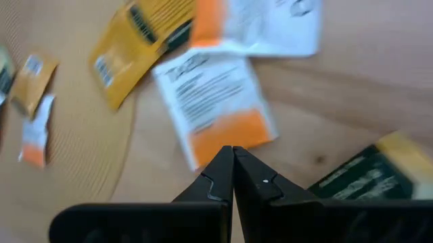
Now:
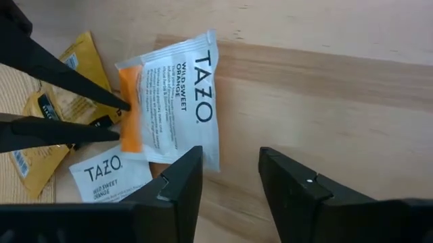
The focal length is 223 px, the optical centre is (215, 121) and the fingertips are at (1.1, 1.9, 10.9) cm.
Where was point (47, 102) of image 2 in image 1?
[137, 10]
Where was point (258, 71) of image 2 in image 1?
out of view
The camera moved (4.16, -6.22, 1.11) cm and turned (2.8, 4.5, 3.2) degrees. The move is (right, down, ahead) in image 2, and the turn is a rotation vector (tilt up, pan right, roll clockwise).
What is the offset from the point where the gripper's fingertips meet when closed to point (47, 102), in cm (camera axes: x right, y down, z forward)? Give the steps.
Match in image 1: (137, 10)
Lens distortion: small
With the camera's turn undone = (137, 10) rotated by (-2.8, -4.5, -3.2) degrees = (113, 25)
Disparity in y = 25 − 102 = -77 px
Pixels from centre = 25 − 121 = -96 px
Depth = (focal length × move down − pixels from centre × move ahead) / disparity = (223 × (-6.22) − (-96) × 1.11) / (-77) = (-1387.06 − (-106.56)) / (-77) = -1280.5 / (-77) = 16.6 cm
Right of the camera ≈ -12.7 cm
Down from the camera ≈ -1.5 cm
From the fingertips = (right, down, depth) − fingertips = (-12.7, -1.5, 16.6) − (1.1, 1.9, 10.9) = (-13.8, -3.4, 5.7) cm
Between the fingers? no
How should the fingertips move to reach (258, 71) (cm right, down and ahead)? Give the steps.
Match in image 1: out of view, so can't triangulate
Depth by eye ≈ 11.1 cm
Right of the camera = (x − centre x) × depth / focal length = (258 − 215) × 11.1 / 223 = 2.1 cm
Down from the camera = (y − centre y) × depth / focal length = (71 − 121) × 11.1 / 223 = -2.5 cm
From the fingertips = (right, down, depth) − fingertips = (2.1, -2.5, 11.1) − (1.1, 1.9, 10.9) = (1.0, -4.4, 0.2) cm
Between the fingers? no
